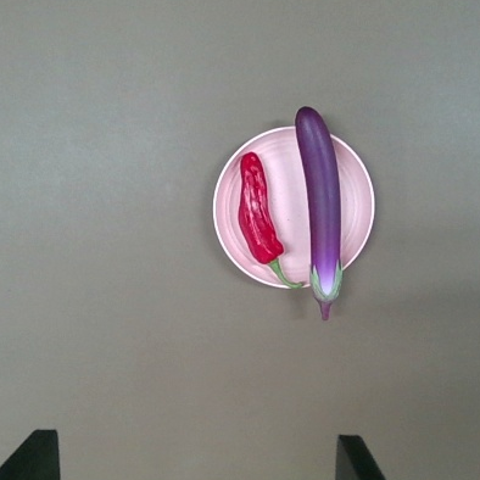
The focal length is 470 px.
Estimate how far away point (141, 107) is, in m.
0.594
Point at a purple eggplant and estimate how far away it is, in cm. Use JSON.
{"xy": [314, 141], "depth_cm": 52.4}
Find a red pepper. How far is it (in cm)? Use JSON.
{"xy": [266, 247], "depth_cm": 58.6}
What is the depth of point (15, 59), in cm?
58.9
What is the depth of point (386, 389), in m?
0.653
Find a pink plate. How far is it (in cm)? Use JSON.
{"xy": [274, 145], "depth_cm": 58.7}
